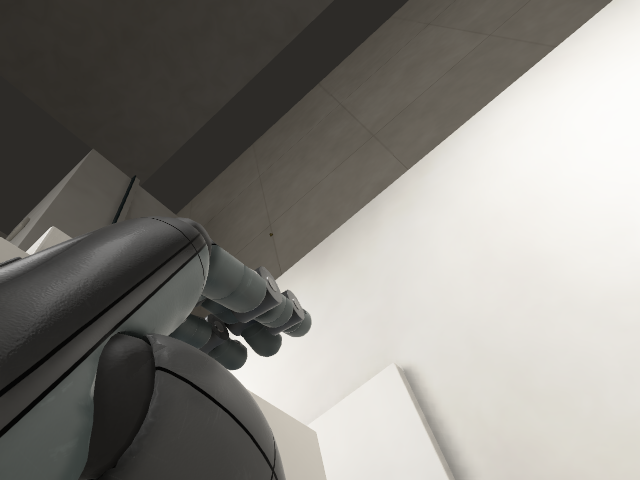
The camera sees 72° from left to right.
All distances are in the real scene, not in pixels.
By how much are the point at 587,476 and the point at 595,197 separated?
299 millimetres

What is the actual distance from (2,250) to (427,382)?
1.370ft

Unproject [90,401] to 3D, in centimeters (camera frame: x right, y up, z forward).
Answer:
(-3.8, -2.7, 7.2)

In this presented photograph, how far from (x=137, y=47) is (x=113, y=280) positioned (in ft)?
26.641

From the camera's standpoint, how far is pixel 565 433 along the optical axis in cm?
37.3

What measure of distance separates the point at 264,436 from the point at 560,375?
0.396 metres

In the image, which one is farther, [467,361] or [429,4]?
[429,4]

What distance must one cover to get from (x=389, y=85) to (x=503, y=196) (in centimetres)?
316.6

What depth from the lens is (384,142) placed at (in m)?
2.962

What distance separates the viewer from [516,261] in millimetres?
515

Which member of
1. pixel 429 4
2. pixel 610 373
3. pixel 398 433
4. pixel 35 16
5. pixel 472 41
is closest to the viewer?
pixel 610 373

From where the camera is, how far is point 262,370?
699 millimetres

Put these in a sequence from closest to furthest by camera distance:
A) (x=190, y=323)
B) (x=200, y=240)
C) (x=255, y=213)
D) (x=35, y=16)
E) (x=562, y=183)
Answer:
(x=200, y=240), (x=190, y=323), (x=562, y=183), (x=255, y=213), (x=35, y=16)

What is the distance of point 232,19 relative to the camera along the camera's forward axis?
279.48 inches

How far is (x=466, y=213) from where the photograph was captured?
62.1 cm

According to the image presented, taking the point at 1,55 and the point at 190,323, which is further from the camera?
the point at 1,55

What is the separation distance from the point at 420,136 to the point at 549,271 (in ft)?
7.725

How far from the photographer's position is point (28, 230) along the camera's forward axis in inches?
82.07

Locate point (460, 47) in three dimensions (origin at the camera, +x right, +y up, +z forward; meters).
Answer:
(0.997, 1.366, 3.118)

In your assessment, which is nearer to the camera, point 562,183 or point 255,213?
point 562,183

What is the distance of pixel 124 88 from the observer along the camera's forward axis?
728.1cm

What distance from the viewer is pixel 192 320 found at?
21.1cm

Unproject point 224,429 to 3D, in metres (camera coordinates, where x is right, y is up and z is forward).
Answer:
(-0.019, -0.037, 0.086)
